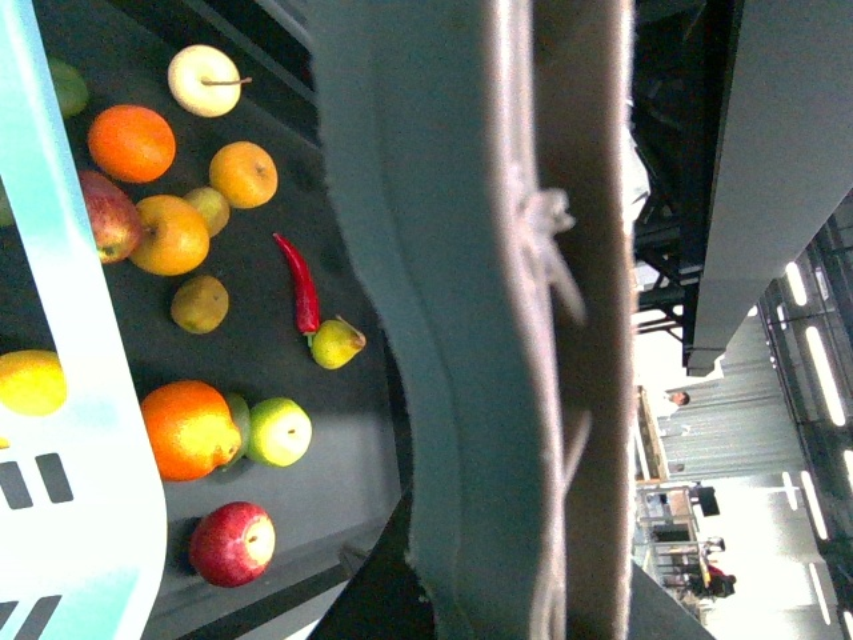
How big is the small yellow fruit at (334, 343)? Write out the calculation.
Actual size ≈ 7.1 cm
Opposite edges: (316, 362), (351, 327)
Size in pixels = √((351 - 316)² + (362 - 327)²) = 49 px
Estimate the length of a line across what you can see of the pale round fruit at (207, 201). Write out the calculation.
Actual size ≈ 4.9 cm
Opposite edges: (198, 188), (223, 226)
Size in pixels = √((223 - 198)² + (226 - 188)²) = 45 px
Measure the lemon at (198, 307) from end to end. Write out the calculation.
Actual size ≈ 6.0 cm
Opposite edges: (185, 328), (217, 280)
Size in pixels = √((217 - 185)² + (328 - 280)²) = 58 px
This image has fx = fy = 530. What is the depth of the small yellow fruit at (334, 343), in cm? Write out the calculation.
Depth = focal length · actual size / size in pixels = 530 · 7.1 / 49 = 76.8 cm
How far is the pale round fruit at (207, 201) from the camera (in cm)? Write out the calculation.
Depth = focal length · actual size / size in pixels = 530 · 4.9 / 45 = 57.7 cm
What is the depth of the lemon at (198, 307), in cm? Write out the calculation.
Depth = focal length · actual size / size in pixels = 530 · 6.0 / 58 = 54.8 cm
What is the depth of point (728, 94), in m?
0.297
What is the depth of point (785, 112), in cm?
30.7
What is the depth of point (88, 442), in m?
0.226
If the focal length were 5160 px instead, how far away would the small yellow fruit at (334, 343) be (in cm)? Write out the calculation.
Depth = focal length · actual size / size in pixels = 5160 · 7.1 / 49 = 747.7 cm
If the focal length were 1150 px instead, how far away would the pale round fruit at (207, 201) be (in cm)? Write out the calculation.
Depth = focal length · actual size / size in pixels = 1150 · 4.9 / 45 = 125.2 cm
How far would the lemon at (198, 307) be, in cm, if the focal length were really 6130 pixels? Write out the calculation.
Depth = focal length · actual size / size in pixels = 6130 · 6.0 / 58 = 634.1 cm
